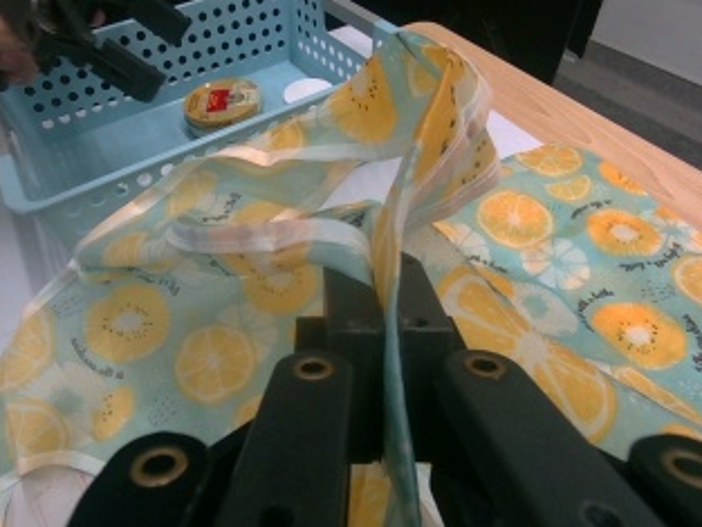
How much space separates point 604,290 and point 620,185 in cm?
10.1

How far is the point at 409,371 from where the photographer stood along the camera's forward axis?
3.13 inches

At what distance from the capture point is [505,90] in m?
0.50

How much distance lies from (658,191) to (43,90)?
518 mm

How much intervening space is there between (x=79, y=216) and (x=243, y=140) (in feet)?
0.35

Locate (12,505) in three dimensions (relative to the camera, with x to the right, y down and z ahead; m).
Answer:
(-0.158, 0.113, 0.218)

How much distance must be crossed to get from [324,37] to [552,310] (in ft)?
1.08

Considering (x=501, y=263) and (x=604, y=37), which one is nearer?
(x=501, y=263)

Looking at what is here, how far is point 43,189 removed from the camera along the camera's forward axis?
33.9 cm

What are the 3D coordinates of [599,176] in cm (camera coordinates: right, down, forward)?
(18.3, -6.5, 36.8)

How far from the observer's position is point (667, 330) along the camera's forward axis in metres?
0.28

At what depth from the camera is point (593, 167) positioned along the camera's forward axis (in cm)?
37.4

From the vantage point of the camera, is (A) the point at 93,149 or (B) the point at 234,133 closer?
(B) the point at 234,133

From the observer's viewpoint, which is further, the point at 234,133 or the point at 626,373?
the point at 234,133

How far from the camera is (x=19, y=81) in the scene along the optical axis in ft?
1.04

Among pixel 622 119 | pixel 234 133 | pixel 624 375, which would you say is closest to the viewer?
pixel 624 375

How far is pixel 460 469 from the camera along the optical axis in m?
0.07

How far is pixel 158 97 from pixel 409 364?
463 millimetres

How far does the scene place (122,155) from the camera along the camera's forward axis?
0.42 metres

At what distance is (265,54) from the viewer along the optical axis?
1.636 feet

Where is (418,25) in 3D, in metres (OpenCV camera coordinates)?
(0.083, -0.296, 0.608)

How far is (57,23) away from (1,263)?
179mm

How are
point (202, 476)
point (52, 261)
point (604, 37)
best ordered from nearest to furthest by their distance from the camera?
point (202, 476) < point (52, 261) < point (604, 37)
